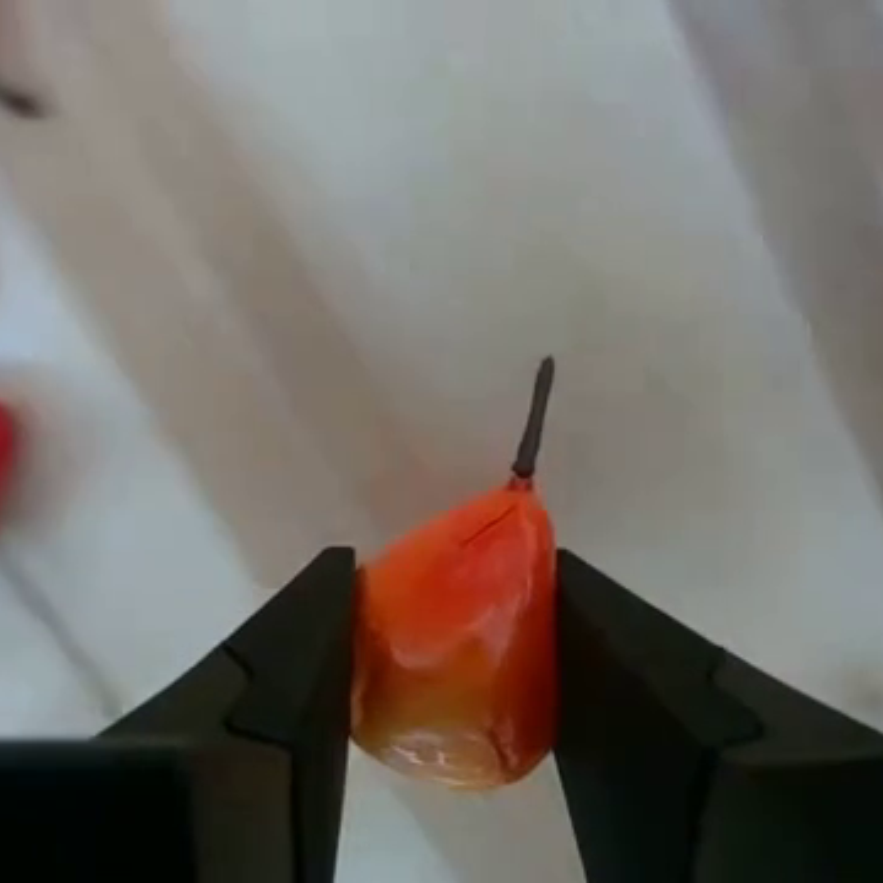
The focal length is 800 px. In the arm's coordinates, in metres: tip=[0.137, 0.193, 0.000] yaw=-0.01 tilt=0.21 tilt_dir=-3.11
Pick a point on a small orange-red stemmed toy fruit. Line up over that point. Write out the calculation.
Small orange-red stemmed toy fruit: at (459, 631)
Where the gripper would land: (448, 581)
Error right in the image ~ 0.003 m
Error up in the image ~ 0.004 m
Image right, in the arm's axes = (cos(yaw), sin(yaw)) = (cos(-0.01), sin(-0.01)) = (1.000, -0.010)
Image up, in the arm's axes = (-sin(yaw), cos(yaw)) = (0.010, 1.000)
Move = error right * image right + error up * image up = 0.003 * (1.000, -0.010) + 0.004 * (0.010, 1.000) = (0.003, 0.004) m
Goal = tip + move = (0.137, 0.193) + (0.003, 0.004) = (0.140, 0.197) m
Length of the move = sqrt(0.003**2 + 0.004**2) = 0.005 m
Already lined up (within 0.02 m)? 0.005 < 0.02, so yes
